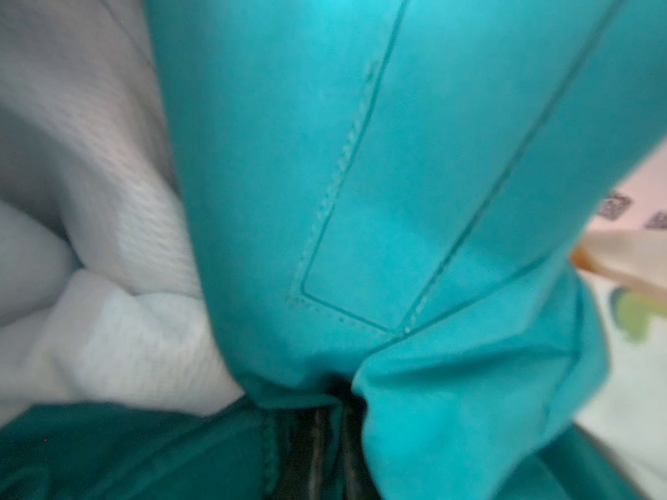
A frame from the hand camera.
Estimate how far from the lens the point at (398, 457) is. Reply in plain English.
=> The z-distance from the camera to the point at (398, 457) is 8.6 centimeters.
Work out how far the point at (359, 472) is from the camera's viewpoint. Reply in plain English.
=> Along the camera's viewing axis, the point at (359, 472) is 6.2 centimeters out.
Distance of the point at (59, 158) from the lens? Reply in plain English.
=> The estimated depth of the point at (59, 158) from the camera is 6.1 centimeters.
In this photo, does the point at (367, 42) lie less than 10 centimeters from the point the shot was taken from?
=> Yes
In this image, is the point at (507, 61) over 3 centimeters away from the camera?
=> Yes
